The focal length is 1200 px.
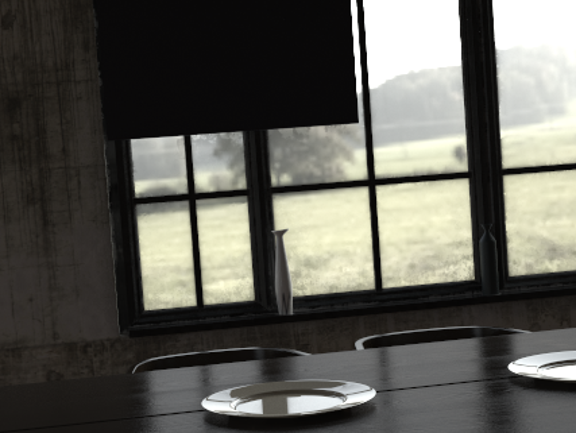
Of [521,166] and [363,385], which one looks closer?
[363,385]

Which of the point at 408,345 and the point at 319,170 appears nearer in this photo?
the point at 408,345

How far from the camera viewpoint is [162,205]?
569cm

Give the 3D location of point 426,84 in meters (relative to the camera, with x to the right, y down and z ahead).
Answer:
(0.68, -0.65, 5.96)

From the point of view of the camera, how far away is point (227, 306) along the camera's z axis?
5765 millimetres

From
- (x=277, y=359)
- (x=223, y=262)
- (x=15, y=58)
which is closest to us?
(x=277, y=359)

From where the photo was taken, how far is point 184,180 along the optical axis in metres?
5.71

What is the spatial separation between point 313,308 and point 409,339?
3.02 ft

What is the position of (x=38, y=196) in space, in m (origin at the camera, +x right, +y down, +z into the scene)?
(-1.15, -0.09, 5.46)

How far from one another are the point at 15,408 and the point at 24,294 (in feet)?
5.50

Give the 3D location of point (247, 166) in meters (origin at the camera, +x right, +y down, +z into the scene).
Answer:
(-0.20, -0.24, 5.77)

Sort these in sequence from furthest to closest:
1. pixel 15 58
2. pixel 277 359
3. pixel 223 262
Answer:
pixel 223 262 → pixel 15 58 → pixel 277 359

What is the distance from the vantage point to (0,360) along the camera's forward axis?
5.44m

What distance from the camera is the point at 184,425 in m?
3.41

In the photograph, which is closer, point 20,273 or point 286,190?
point 20,273

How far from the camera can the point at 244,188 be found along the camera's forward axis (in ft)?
18.9

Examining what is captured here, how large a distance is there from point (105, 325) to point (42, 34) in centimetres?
138

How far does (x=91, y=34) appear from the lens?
5491 millimetres

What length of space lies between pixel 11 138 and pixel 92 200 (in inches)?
18.3

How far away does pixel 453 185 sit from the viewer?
6008 mm

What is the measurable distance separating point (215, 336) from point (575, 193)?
78.1 inches

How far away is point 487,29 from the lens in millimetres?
5984

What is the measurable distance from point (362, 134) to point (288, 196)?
18.8 inches
